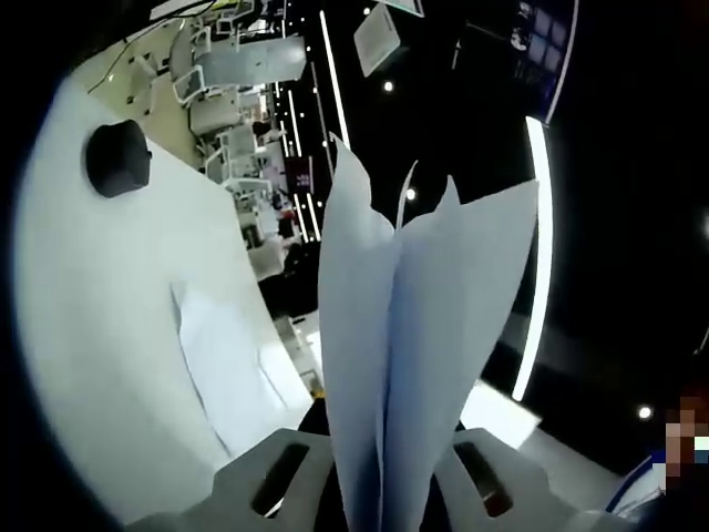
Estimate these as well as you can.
What's the depth of point <311, 181> in this frame, in m?
Roughly 2.9 meters from the viewpoint.
Depth check: which is nearer the camera, point <507, 350> or point <238, 190>?
Pretty sure it's point <238, 190>.
Estimate the true distance between point <238, 190> and point <192, 161>. Give it in m.
1.1 meters or so.
From the camera, how far is point <225, 141>, in m?
The camera is 2.4 meters from point <225, 141>.
How much more remote from the camera is point <307, 369> than point <522, 423>, in m?
Something like 1.2 meters.
